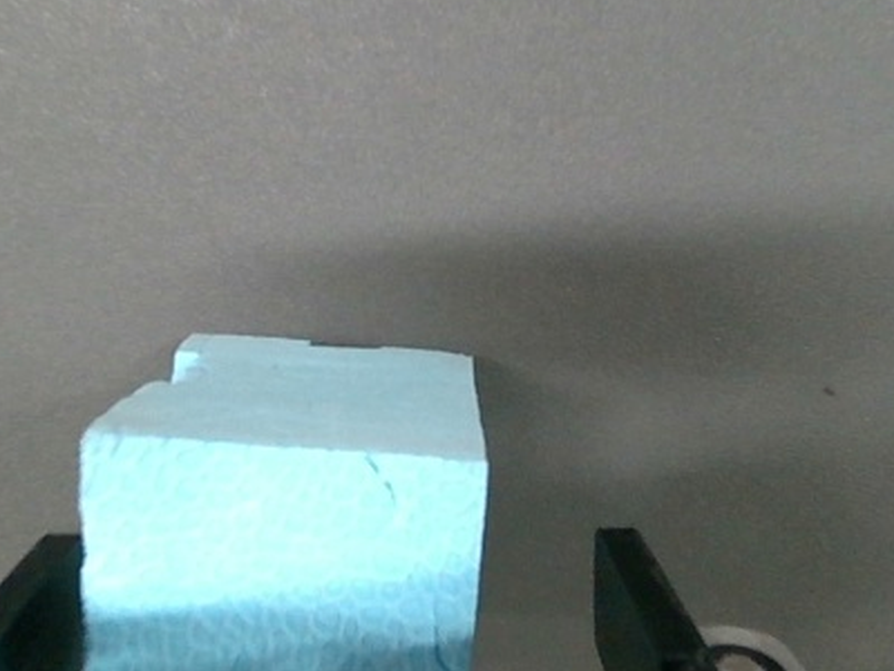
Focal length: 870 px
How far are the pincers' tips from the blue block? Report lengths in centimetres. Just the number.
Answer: 5.7
